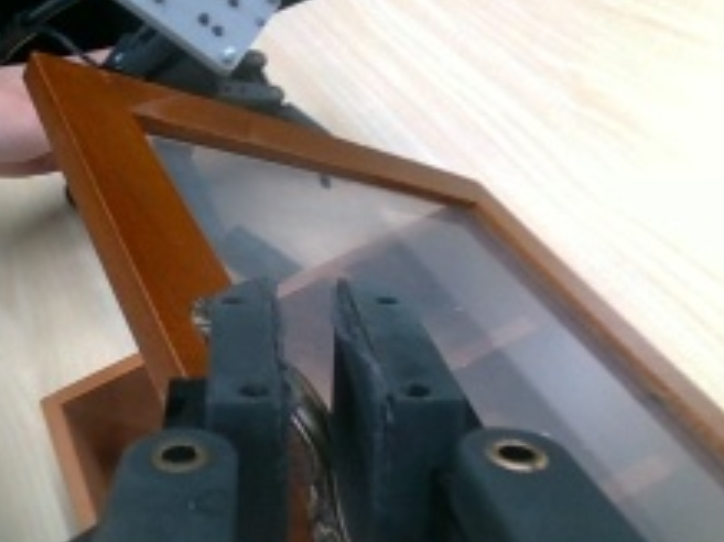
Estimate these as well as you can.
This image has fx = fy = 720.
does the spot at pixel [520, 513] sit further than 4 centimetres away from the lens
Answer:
yes
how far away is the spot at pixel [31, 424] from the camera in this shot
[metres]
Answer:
It's roughly 0.319 metres from the lens.
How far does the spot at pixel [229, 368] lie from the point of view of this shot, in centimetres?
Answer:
Somewhere near 8.4 centimetres.
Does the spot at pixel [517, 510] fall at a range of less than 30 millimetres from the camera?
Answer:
no
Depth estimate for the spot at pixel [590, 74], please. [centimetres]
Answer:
It's roughly 45.2 centimetres from the lens.
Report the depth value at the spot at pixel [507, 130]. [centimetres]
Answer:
Roughly 43.0 centimetres.
